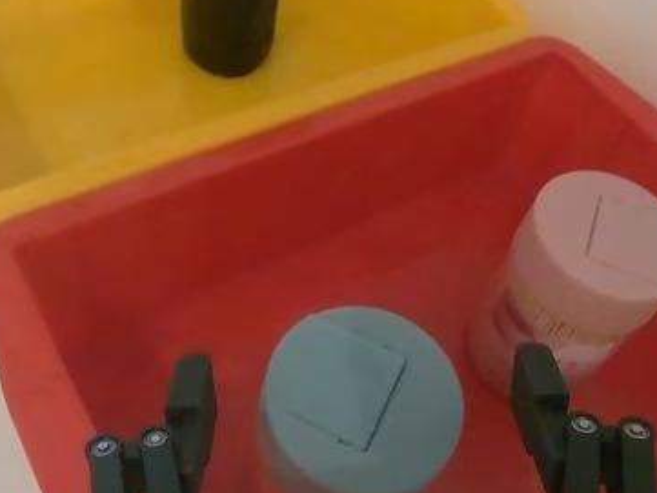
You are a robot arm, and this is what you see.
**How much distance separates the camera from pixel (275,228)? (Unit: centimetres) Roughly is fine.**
28

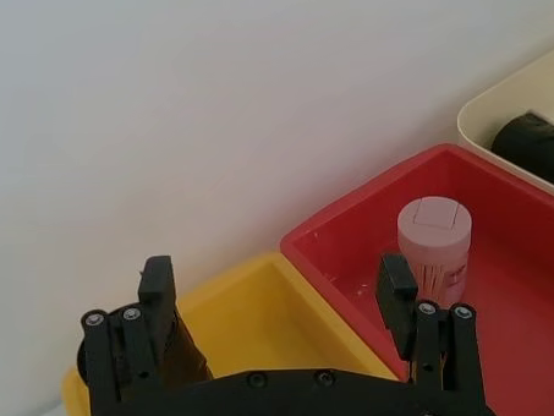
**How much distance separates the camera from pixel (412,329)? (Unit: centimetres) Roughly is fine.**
15

